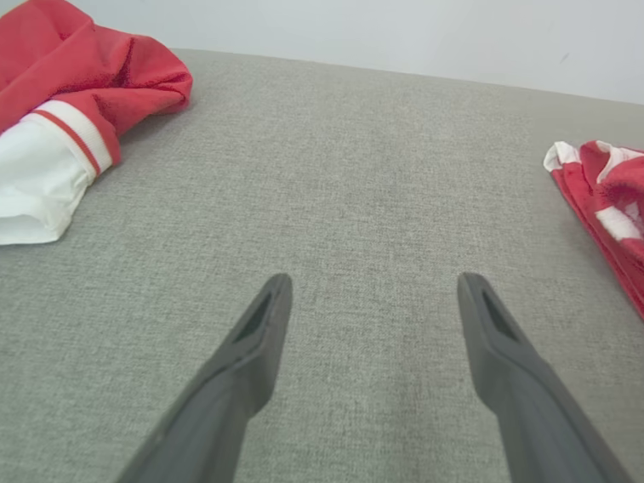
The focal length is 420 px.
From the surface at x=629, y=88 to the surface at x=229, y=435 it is 0.729 m.
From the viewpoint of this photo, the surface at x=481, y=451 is 0.138 m away.
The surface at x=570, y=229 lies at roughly 0.213 m from the camera.
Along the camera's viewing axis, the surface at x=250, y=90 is 0.341 m out.
